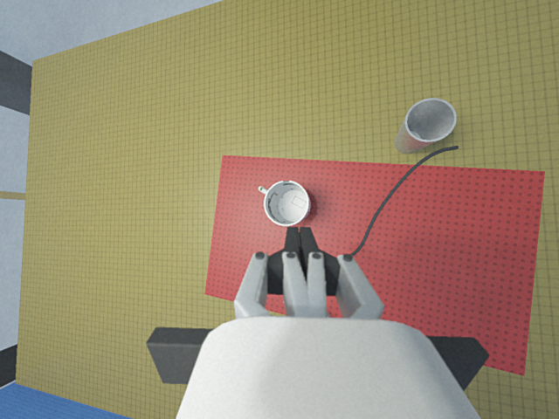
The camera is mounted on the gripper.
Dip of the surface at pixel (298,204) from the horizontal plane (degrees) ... 0°
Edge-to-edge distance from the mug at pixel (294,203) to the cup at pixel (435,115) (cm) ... 18.5 cm
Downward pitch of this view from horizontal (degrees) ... 75°
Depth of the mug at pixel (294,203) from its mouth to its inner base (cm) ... 8.1 cm
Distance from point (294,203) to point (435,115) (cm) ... 28.8 cm
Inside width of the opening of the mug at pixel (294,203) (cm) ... 7.8 cm
